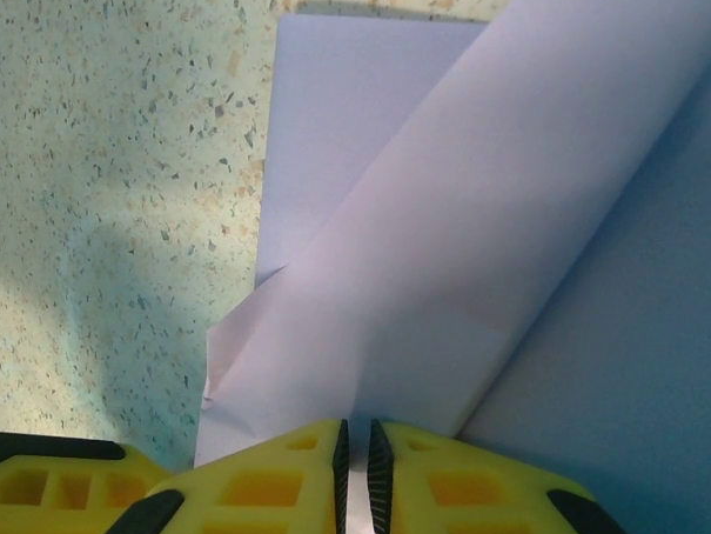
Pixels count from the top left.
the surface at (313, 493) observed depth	6 centimeters
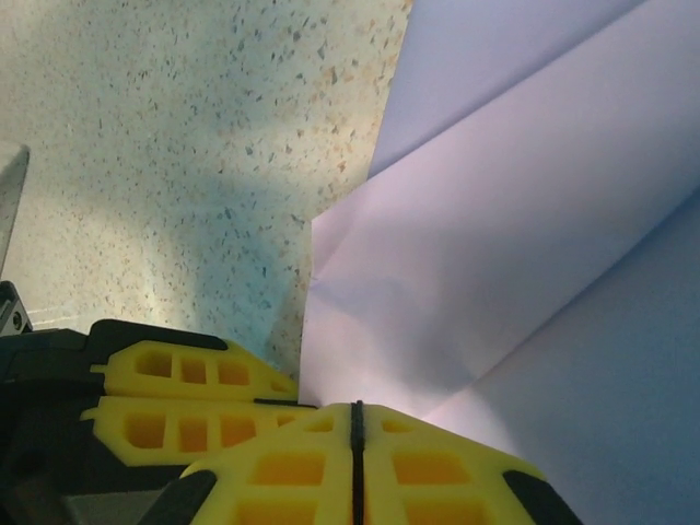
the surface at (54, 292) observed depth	36 centimeters
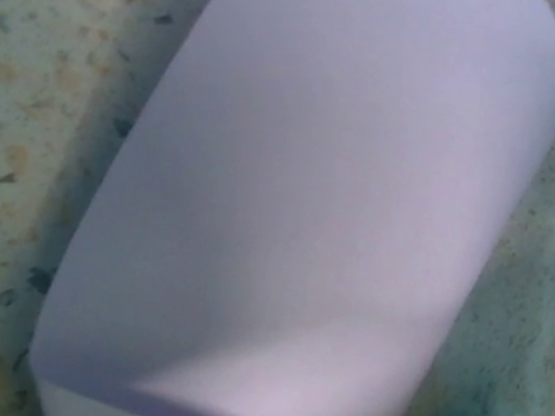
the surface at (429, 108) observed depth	13 centimeters
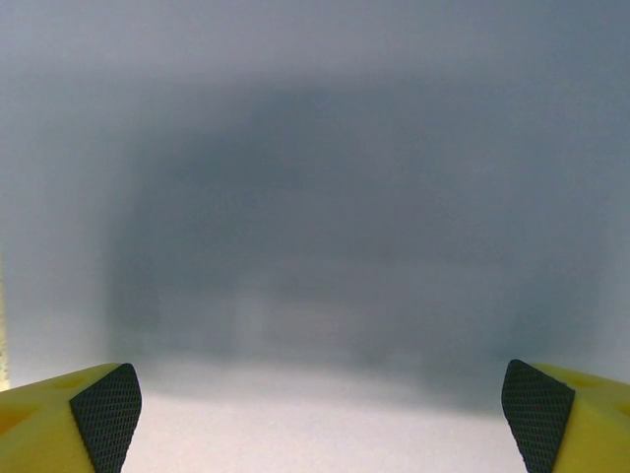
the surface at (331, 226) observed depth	10 centimeters
